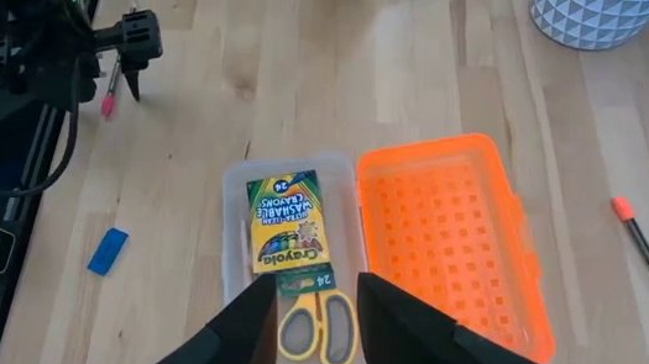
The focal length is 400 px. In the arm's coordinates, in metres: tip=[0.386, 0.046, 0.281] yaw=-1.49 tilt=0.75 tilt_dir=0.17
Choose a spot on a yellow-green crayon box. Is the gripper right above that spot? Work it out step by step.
Yellow-green crayon box: at (287, 222)
Where the gripper would land: (316, 356)
Offset right in the picture ≈ -0.024 m
Offset up in the picture ≈ 0.118 m
Picture right, in the arm's axes = (cos(yaw), sin(yaw)) = (cos(-1.49), sin(-1.49)) = (0.081, -0.997)
Picture up, in the arm's axes = (-sin(yaw), cos(yaw)) = (0.997, 0.081)
Move = offset right * picture right + offset up * picture up = -0.024 * (0.081, -0.997) + 0.118 * (0.997, 0.081) = (0.116, 0.033) m
New position = tip + move = (0.386, 0.046) + (0.116, 0.033) = (0.502, 0.079) m
Distance to move = sqrt(0.116^2 + 0.033^2) = 0.121 m
Lined up (within 0.02 m)? 0.121 >= 0.02, so no
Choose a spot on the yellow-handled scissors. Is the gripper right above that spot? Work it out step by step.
Yellow-handled scissors: at (317, 323)
Where the gripper would land: (316, 356)
Offset right in the picture ≈ 0.001 m
Offset up in the picture ≈ 0.029 m
Picture right, in the arm's axes = (cos(yaw), sin(yaw)) = (cos(-1.49), sin(-1.49)) = (0.081, -0.997)
Picture up, in the arm's axes = (-sin(yaw), cos(yaw)) = (0.997, 0.081)
Move = offset right * picture right + offset up * picture up = 0.001 * (0.081, -0.997) + 0.029 * (0.997, 0.081) = (0.029, 0.001) m
New position = tip + move = (0.386, 0.046) + (0.029, 0.001) = (0.415, 0.047) m
Distance to move = sqrt(0.029^2 + 0.001^2) = 0.029 m
Lined up (within 0.02 m)? 0.029 >= 0.02, so no
